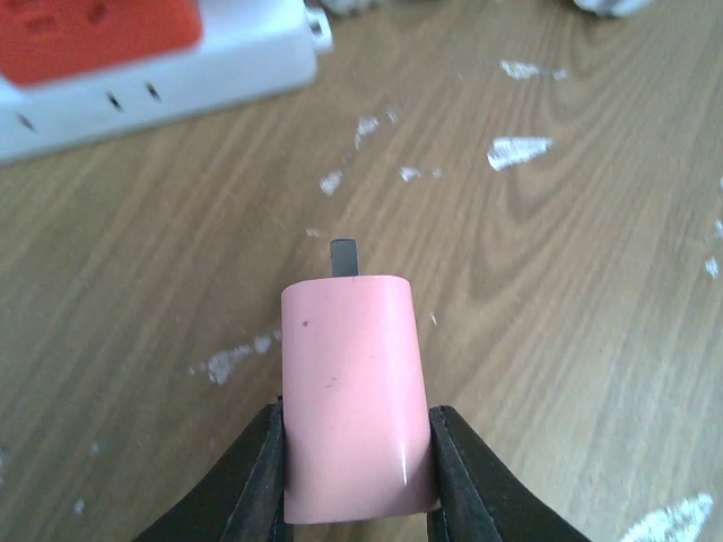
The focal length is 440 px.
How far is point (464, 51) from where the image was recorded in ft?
0.532

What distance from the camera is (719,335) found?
0.125 metres

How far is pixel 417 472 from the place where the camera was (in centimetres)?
7.8

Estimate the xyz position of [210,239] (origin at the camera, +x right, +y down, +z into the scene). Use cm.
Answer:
(-4.8, -1.2, 14.4)

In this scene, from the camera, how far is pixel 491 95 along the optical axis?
0.510ft

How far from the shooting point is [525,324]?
13.0cm

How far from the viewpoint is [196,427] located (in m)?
0.126

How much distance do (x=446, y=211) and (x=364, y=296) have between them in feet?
0.218

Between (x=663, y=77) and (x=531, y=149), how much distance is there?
0.057 metres

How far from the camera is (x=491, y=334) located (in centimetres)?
12.9

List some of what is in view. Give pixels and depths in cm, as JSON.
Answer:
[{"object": "pink plug", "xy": [353, 390], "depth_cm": 8.1}, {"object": "table", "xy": [588, 294], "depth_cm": 13.1}, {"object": "socket", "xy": [159, 92], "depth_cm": 14.5}]

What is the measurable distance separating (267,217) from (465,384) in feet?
0.265

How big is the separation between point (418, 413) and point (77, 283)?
0.120 m

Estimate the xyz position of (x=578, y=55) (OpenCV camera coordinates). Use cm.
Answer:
(7.9, -8.0, 15.9)

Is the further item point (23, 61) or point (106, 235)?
point (106, 235)

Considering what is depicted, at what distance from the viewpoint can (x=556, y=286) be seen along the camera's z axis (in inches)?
5.22
